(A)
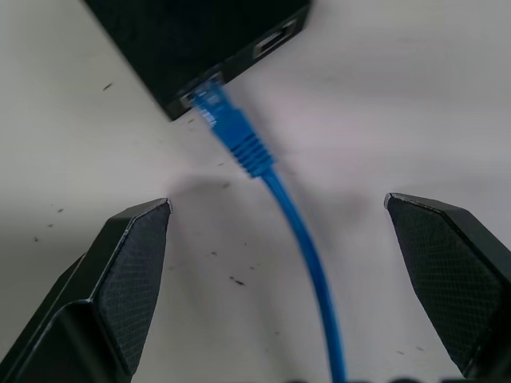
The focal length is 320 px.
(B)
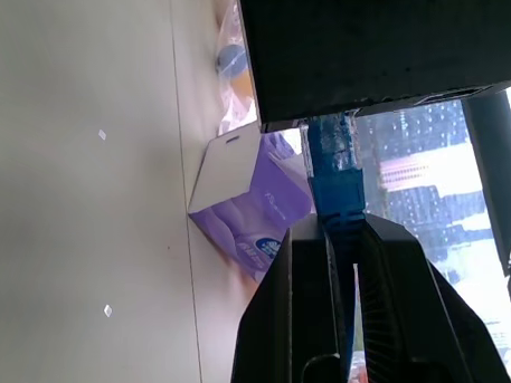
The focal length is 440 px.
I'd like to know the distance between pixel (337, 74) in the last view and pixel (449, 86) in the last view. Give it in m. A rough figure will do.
approximately 0.02 m
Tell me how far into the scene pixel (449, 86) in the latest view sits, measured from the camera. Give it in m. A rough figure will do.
approximately 0.08 m
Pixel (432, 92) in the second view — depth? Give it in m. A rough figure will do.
approximately 0.08 m
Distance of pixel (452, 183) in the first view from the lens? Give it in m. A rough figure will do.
approximately 0.10 m
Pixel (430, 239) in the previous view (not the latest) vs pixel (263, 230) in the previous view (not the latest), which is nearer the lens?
pixel (430, 239) in the previous view (not the latest)
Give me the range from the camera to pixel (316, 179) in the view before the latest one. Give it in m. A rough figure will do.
approximately 0.10 m
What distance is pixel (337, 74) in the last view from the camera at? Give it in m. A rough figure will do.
approximately 0.08 m
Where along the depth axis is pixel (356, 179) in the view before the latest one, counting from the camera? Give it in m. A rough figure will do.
approximately 0.10 m
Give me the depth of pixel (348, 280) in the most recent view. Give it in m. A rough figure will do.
approximately 0.09 m
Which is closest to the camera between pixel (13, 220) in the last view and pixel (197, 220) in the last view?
pixel (13, 220) in the last view
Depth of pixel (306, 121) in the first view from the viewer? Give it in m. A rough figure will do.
approximately 0.11 m
